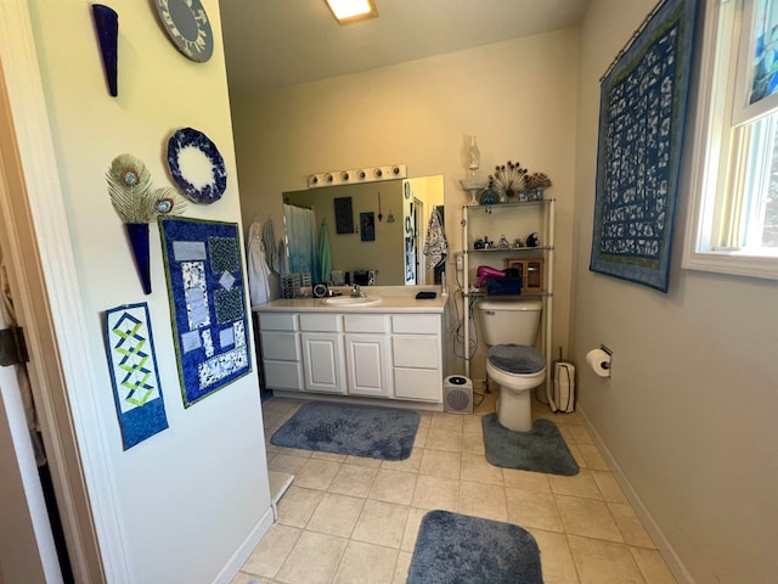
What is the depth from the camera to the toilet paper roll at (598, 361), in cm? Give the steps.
Edge pixels: (600, 348), (600, 377)
Actual size parallel to the image plane ≈ 16.9 cm
Apparent size = 377 − 348 = 29 px
Focal length ≈ 310 px
Depth = focal length × actual size ÷ apparent size = 310 × 16.9 ÷ 29 = 180.7 cm
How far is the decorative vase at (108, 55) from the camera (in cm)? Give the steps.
Edge pixels: (96, 3), (116, 97)
Actual size parallel to the image plane ≈ 25.6 cm
Apparent size = √((116 − 96)² + (97 − 3)²) = 96 px
Depth = focal length × actual size ÷ apparent size = 310 × 25.6 ÷ 96 = 82.7 cm
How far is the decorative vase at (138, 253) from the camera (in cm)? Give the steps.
Edge pixels: (142, 223), (144, 294)
Actual size parallel to the image plane ≈ 20.9 cm
Apparent size = √((144 − 142)² + (294 − 223)²) = 71 px
Depth = focal length × actual size ÷ apparent size = 310 × 20.9 ÷ 71 = 91.3 cm
